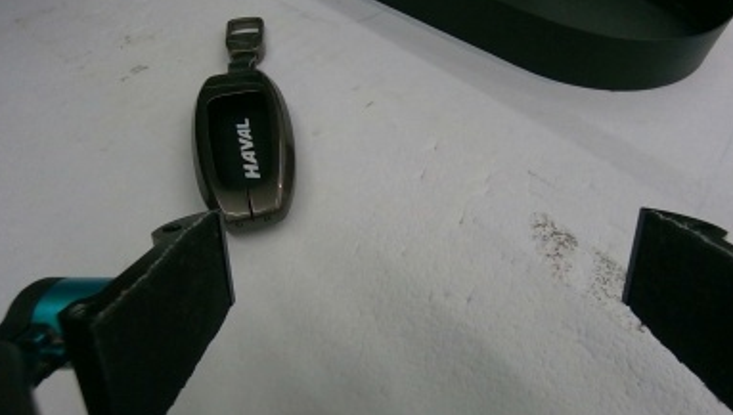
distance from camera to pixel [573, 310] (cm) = 14.1
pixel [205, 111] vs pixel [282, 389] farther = pixel [205, 111]
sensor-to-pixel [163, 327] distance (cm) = 6.8
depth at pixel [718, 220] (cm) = 16.3
